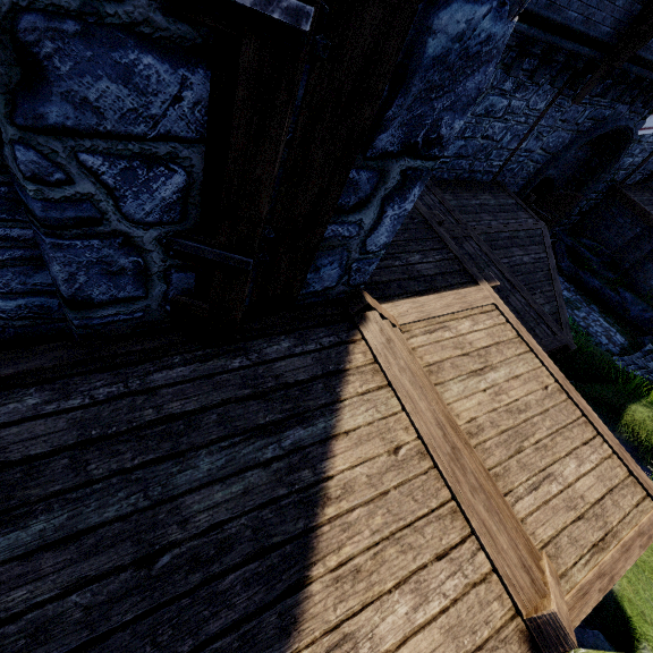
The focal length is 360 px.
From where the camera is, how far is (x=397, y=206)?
262 cm

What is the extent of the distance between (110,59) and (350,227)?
5.44 feet

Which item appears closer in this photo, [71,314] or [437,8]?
[437,8]

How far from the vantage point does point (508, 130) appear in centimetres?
1106

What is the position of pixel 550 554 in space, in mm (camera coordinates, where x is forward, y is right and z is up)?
(3203, 1903, -1937)

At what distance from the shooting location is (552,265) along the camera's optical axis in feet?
34.8

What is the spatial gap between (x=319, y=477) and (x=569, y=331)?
8.85 meters

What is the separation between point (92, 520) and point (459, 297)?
4.42 metres

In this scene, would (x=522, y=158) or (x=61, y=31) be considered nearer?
(x=61, y=31)

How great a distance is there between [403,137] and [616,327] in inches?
753

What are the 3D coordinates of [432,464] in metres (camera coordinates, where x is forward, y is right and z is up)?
(2.73, 0.78, -1.01)

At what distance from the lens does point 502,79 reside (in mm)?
9317

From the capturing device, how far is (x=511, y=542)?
2538 mm

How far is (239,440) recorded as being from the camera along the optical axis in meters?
2.36

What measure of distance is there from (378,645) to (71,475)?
6.15 feet

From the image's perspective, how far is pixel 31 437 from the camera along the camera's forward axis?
2.00 m

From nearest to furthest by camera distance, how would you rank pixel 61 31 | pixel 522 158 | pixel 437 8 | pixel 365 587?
1. pixel 61 31
2. pixel 437 8
3. pixel 365 587
4. pixel 522 158

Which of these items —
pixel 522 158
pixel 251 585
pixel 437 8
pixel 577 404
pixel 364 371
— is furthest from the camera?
pixel 522 158

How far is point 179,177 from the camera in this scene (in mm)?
1710

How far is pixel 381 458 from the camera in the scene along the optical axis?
2.61 meters

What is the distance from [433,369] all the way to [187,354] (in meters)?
2.60

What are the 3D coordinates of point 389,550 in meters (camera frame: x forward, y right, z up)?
(2.28, 0.38, -1.37)

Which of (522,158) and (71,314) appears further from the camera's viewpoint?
(522,158)
